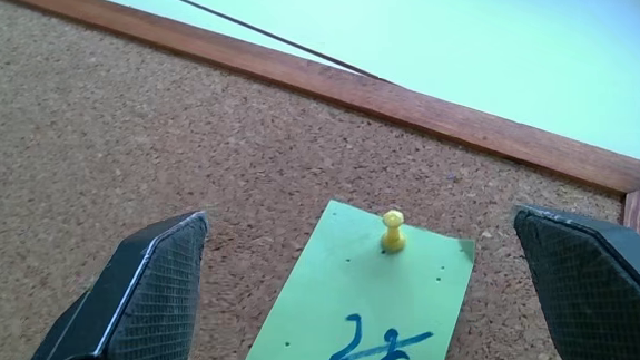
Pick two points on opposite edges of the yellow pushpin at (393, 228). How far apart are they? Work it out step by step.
Actual span ≈ 1.4 cm
Edge pixels: (393, 210), (393, 253)
Apparent span = 253 − 210 = 43 px
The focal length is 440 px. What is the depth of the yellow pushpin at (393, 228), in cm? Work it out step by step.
Depth = focal length × actual span / apparent span = 440 × 1.4 / 43 = 14.3 cm
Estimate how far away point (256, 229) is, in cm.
14.9
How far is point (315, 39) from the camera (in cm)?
21.9
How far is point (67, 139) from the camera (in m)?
0.171
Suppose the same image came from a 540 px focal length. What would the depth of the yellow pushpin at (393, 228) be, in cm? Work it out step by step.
Depth = focal length × actual span / apparent span = 540 × 1.4 / 43 = 17.6 cm
